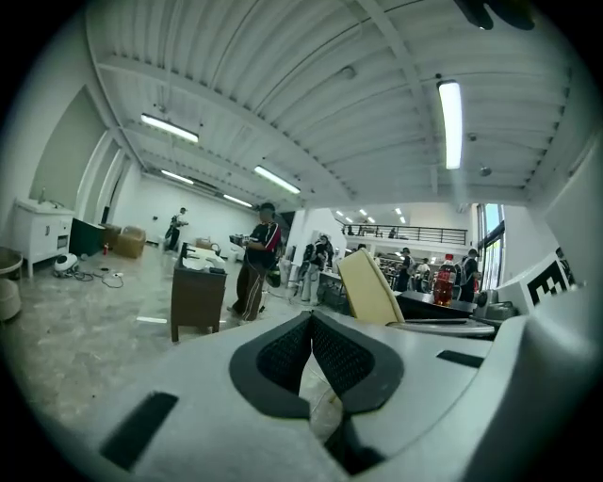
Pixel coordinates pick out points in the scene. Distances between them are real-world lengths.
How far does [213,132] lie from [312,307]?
13.384 ft

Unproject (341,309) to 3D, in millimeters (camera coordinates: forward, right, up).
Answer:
(2972, 818, -1545)

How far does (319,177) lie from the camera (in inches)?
121.98

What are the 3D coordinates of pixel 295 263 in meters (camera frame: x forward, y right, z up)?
(4.261, -0.293, -0.680)

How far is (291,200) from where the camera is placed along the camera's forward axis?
4657 mm

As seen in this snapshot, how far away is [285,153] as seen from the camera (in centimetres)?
250.1

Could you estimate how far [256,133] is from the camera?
6.609ft

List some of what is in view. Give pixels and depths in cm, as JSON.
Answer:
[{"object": "wooden table", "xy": [198, 296], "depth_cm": 105.0}, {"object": "person", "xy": [258, 264], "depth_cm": 177.1}]

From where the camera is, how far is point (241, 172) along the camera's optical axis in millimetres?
3388

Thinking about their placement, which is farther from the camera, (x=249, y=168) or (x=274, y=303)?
(x=249, y=168)

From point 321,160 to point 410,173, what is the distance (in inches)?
65.19

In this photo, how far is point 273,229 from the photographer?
1784 mm

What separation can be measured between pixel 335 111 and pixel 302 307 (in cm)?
339.0

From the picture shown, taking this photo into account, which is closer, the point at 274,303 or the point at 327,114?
the point at 327,114

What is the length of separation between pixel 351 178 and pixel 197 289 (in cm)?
319.2

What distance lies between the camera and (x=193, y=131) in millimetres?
1952

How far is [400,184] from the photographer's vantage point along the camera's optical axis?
8.164 ft

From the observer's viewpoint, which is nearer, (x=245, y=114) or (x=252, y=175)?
(x=245, y=114)
